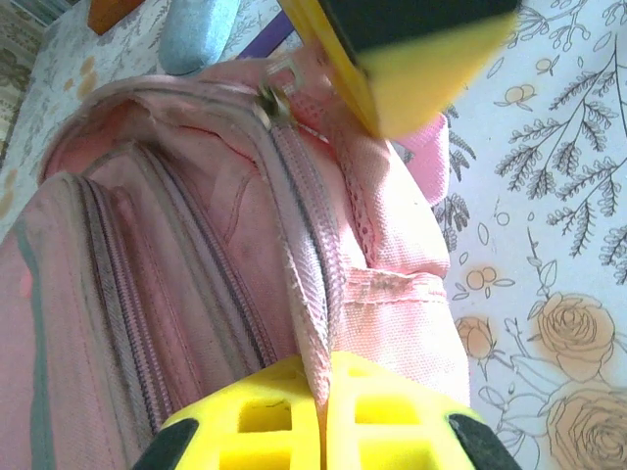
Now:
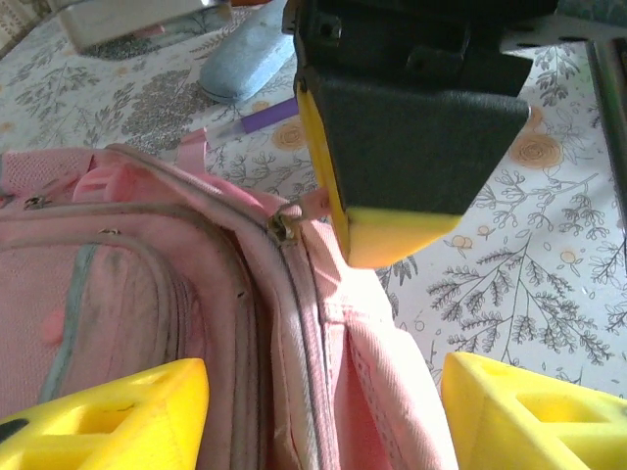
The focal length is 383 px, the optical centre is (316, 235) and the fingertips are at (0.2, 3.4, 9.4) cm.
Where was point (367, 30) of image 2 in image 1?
out of view
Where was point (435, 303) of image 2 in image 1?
[512, 182]
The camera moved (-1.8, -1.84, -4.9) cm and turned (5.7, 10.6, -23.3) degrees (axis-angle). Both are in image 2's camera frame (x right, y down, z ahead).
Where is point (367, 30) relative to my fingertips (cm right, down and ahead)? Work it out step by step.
Same point in image 1: out of view, so can't triangulate
Estimated depth ≈ 9.2 cm
Right of the camera = (x − centre x) × depth ÷ focal length = (367 − 316) × 9.2 ÷ 383 = 1.2 cm
Down from the camera = (y − centre y) × depth ÷ focal length = (30 − 235) × 9.2 ÷ 383 = -4.9 cm
From the fingertips = (right, down, depth) − fingertips = (1.2, -4.9, 9.2) − (0.2, 3.4, 9.4) = (1.0, -8.3, -0.2) cm
Between the fingers? no
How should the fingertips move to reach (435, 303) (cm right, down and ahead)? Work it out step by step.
Same point in image 1: (512, 182)
Lens distortion: small
With the camera's turn undone = (512, 182) rotated by (-5.7, -10.6, 23.3) degrees = (428, 284)
Parallax in y = 284 − 303 = -19 px
Pixels from centre = 284 − 235 = 49 px
Depth = (focal length × move down − pixels from centre × move ahead) ÷ parallax = (383 × (-1.84) − 49 × (-4.9)) ÷ (-19) = (-704.72 − (-240.1)) ÷ (-19) = -464.62 ÷ (-19) = 24.5 cm
Right of the camera = (x − centre x) × depth ÷ focal length = (435 − 316) × 24.5 ÷ 383 = 7.6 cm
Down from the camera = (y − centre y) × depth ÷ focal length = (303 − 235) × 24.5 ÷ 383 = 4.3 cm
From the fingertips = (right, down, depth) − fingertips = (7.6, 4.3, 24.5) − (0.2, 3.4, 9.4) = (7.4, 0.9, 15.1) cm
Between the fingers? no
